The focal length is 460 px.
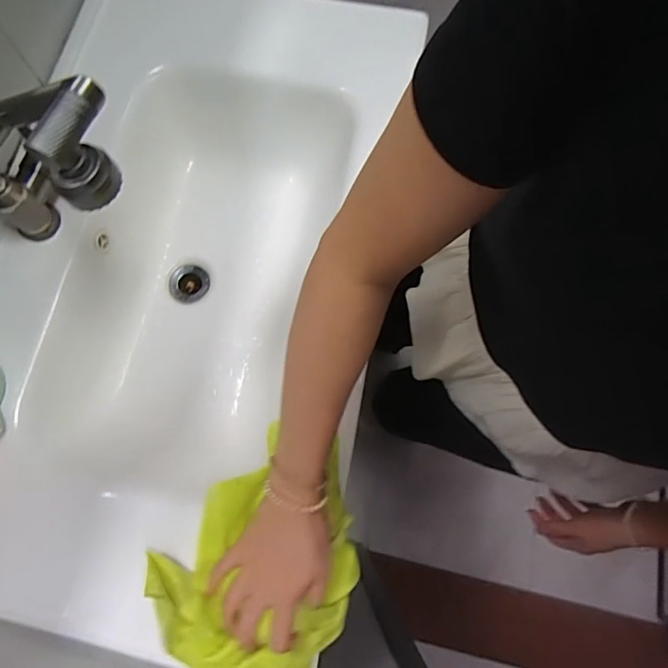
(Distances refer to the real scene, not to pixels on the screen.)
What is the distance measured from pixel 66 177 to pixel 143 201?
347 mm

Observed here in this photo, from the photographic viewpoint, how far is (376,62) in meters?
0.688

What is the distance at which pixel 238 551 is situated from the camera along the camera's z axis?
438 mm

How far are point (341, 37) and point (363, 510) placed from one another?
3.662 ft

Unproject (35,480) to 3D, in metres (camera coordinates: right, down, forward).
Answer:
(-0.315, 0.153, 0.467)

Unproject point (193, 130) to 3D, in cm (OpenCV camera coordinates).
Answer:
(-20.6, -29.8, 63.6)

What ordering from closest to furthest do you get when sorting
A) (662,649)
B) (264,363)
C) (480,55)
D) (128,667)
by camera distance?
(480,55), (128,667), (264,363), (662,649)

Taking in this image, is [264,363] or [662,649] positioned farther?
[662,649]

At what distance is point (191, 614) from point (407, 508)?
3.265ft

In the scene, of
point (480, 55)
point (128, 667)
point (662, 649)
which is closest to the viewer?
point (480, 55)

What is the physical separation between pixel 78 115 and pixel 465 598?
4.314ft

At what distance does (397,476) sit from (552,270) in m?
1.034

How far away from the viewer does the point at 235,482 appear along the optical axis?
0.448 meters

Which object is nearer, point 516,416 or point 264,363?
point 516,416

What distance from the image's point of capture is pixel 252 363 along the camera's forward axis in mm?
614

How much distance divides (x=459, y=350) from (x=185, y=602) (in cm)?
33.6

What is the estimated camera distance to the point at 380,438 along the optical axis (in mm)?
1412

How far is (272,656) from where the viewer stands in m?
0.412

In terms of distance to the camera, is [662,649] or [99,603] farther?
[662,649]

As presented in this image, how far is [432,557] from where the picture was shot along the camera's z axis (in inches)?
49.87

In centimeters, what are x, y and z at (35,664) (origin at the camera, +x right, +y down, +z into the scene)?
(-25.9, 28.2, 39.4)

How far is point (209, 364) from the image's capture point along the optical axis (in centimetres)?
62.2

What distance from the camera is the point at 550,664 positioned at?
119.3 centimetres
